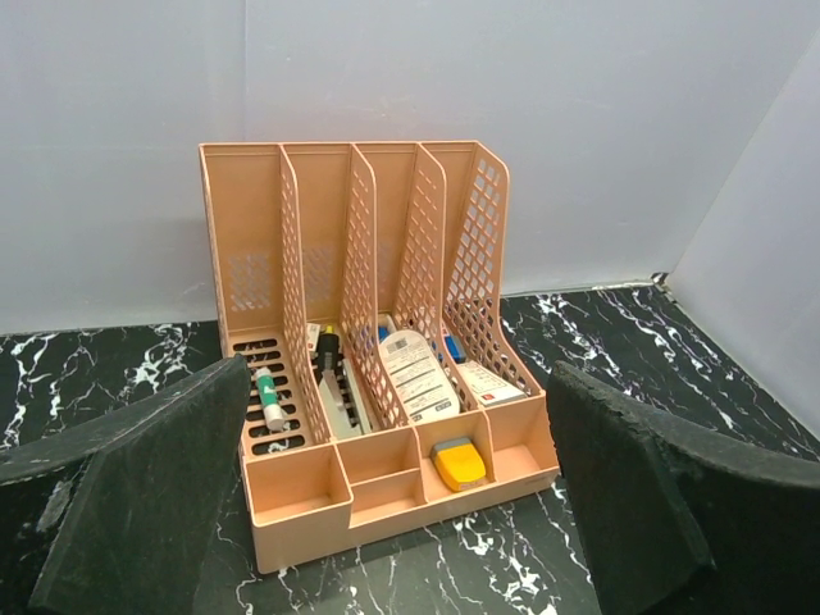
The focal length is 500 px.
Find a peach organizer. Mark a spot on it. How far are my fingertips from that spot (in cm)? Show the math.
Where the fingertips would meet: at (394, 375), depth ≈ 14.9 cm
Peach organizer: at (340, 236), depth ≈ 62.1 cm
Forward = object depth - fingertip depth = 62.1 - 14.9 = 47.2 cm
Right of the fingertips ≈ -7.3 cm
Down from the fingertips ≈ -11.1 cm
Total distance = sqrt(forward^2 + right^2 + down^2) = sqrt(47.2^2 + (-7.3)^2 + (-11.1)^2) = 49.0 cm
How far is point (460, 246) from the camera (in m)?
0.686
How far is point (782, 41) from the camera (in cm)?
71.0
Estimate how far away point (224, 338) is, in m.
0.535
